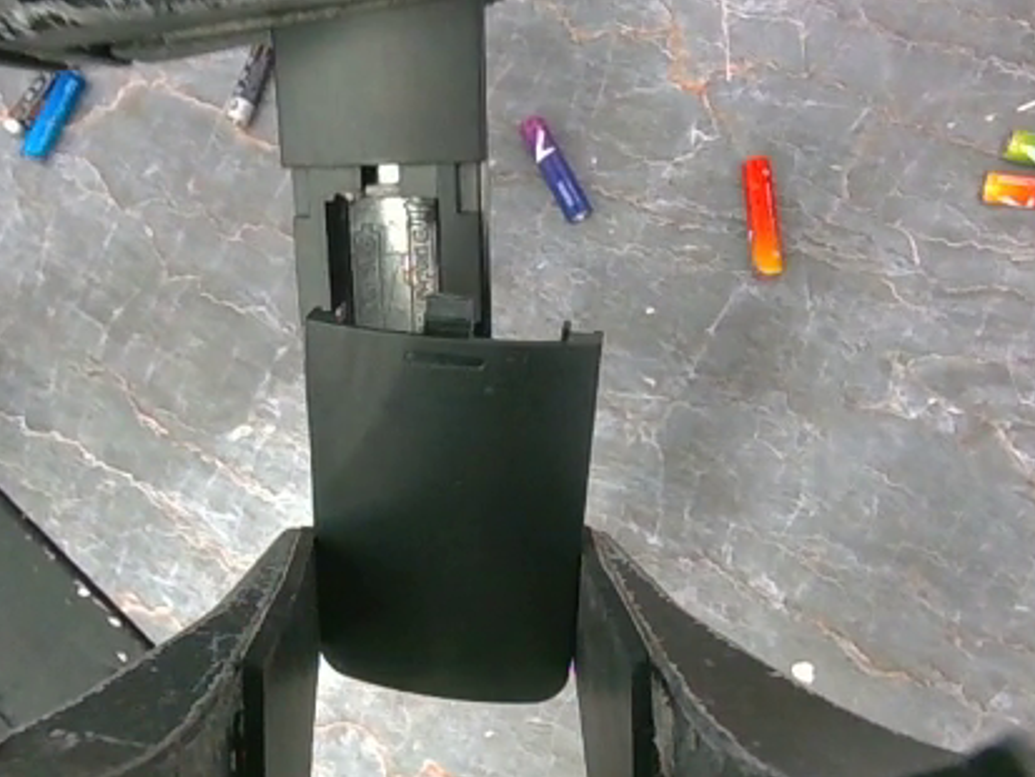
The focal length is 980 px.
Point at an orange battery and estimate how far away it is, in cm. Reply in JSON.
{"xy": [758, 169], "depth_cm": 34.7}
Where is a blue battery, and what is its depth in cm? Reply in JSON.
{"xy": [557, 174], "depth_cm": 36.4}
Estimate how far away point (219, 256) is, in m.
0.403
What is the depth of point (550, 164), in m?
0.365
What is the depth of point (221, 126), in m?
0.412
